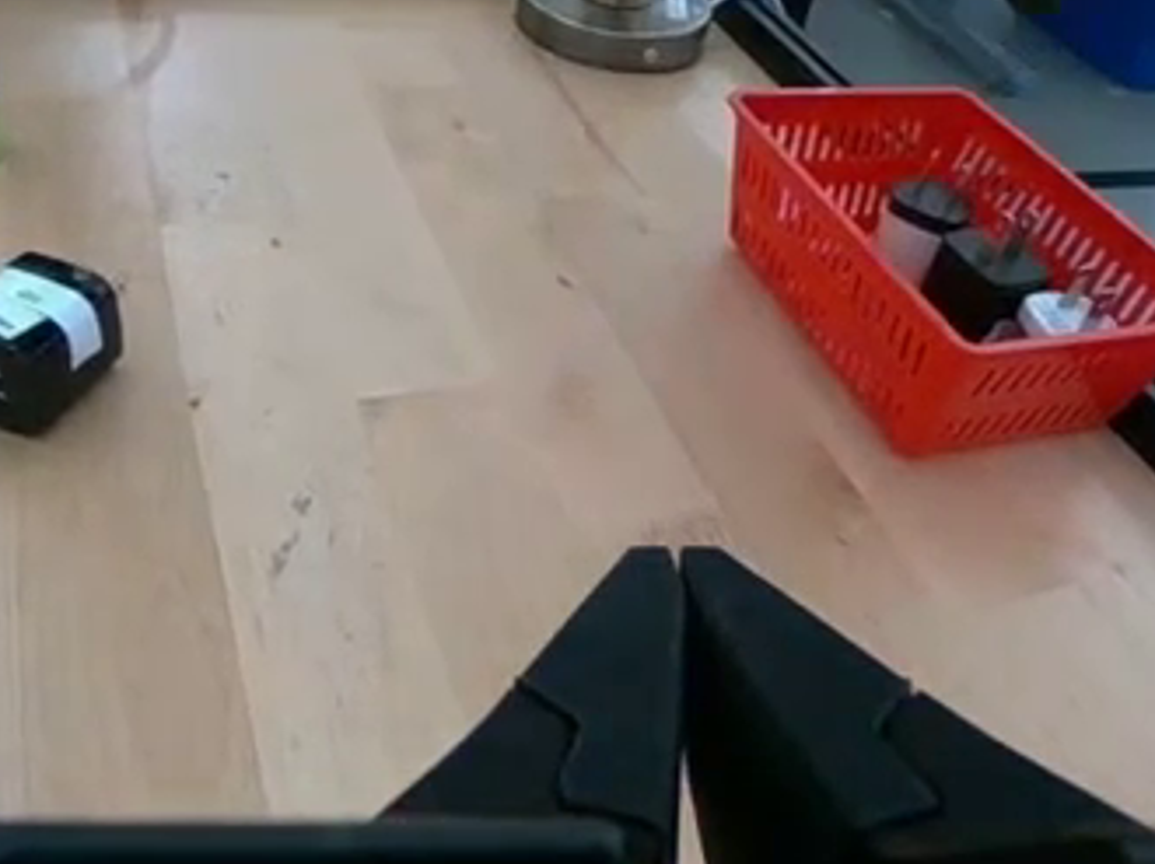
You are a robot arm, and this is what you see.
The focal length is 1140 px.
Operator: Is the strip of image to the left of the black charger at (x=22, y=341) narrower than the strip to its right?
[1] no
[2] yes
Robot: [2] yes
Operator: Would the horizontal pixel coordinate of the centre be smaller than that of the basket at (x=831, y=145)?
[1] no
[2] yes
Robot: [2] yes
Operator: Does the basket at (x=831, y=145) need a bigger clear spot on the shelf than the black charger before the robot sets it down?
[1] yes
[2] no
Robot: [1] yes
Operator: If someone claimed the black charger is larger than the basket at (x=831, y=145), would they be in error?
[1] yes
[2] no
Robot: [1] yes
